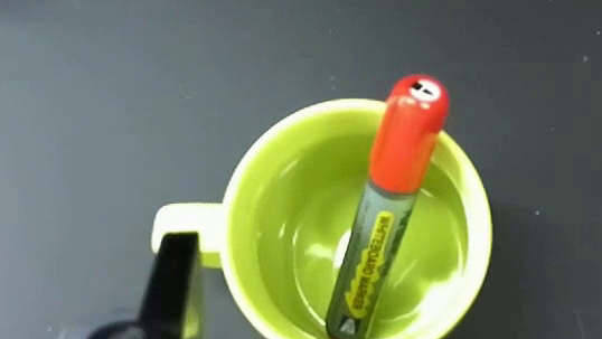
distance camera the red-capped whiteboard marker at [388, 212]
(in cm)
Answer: 27.2 centimetres or so.
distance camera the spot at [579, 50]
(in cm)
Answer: 35.9 centimetres or so.
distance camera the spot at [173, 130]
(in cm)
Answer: 38.5 centimetres or so.
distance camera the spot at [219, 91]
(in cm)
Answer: 38.5 centimetres or so.
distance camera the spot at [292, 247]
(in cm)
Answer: 32.6 centimetres or so.
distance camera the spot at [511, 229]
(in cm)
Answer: 34.8 centimetres or so.
